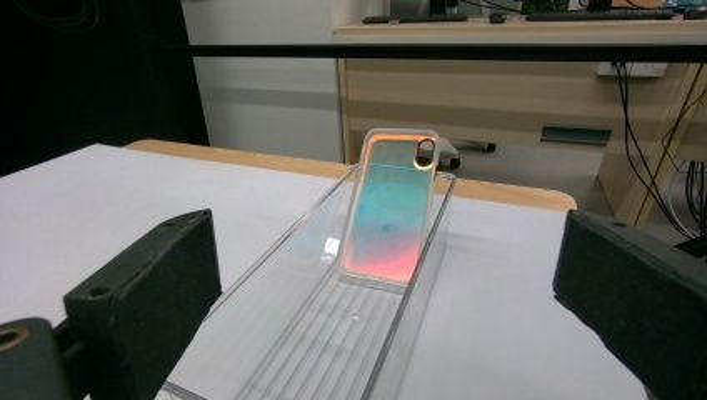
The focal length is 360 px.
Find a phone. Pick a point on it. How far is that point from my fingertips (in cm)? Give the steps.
Where the fingertips would meet: at (381, 227), depth ≈ 11.2 cm
Phone: at (386, 220), depth ≈ 33.2 cm
Forward = object depth - fingertip depth = 33.2 - 11.2 = 22.0 cm
Right of the fingertips ≈ 2.2 cm
Down from the fingertips ≈ 1.0 cm
Total distance = √(forward² + right² + down²) = √(22.0² + 2.2² + 1.0²) = 22.1 cm
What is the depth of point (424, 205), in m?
0.326
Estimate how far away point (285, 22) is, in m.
1.482
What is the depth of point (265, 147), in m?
1.843
